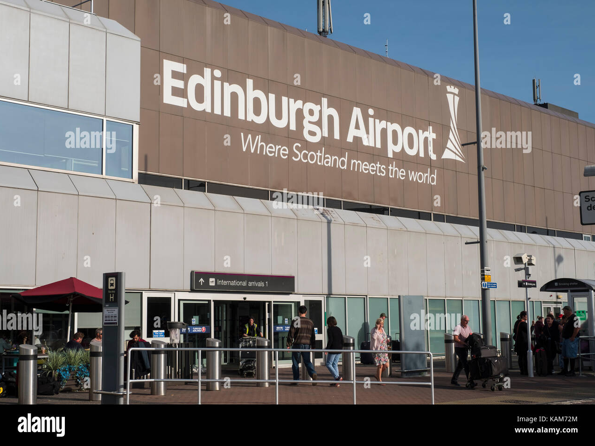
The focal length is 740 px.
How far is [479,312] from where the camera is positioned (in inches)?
1289

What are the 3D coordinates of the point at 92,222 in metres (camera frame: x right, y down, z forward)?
(-5.68, -0.01, 20.39)

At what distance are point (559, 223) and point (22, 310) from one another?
29.8 m

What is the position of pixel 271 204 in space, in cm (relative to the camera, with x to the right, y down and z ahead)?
(-91, -65, 2606)

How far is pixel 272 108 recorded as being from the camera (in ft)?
89.4

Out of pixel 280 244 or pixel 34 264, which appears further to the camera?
pixel 280 244

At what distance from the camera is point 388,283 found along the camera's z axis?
28811mm

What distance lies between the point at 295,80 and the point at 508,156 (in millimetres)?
14146

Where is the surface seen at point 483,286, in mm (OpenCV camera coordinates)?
(5791, 1981, 22858)

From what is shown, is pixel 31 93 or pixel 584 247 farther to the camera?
pixel 584 247

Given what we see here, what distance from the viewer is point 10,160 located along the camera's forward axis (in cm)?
1956

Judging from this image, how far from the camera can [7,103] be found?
771 inches

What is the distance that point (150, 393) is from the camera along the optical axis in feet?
52.8

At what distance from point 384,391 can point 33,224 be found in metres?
9.92

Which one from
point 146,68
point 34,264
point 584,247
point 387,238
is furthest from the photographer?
point 584,247

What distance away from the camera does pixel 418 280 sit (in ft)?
98.6

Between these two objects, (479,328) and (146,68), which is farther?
(479,328)

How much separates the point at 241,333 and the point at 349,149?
31.1 ft

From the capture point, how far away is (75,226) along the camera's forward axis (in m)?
20.0

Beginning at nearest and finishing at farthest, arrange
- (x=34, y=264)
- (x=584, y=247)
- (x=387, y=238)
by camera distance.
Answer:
1. (x=34, y=264)
2. (x=387, y=238)
3. (x=584, y=247)

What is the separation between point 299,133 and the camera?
28031mm

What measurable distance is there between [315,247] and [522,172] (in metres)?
16.1

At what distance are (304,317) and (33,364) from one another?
6922mm
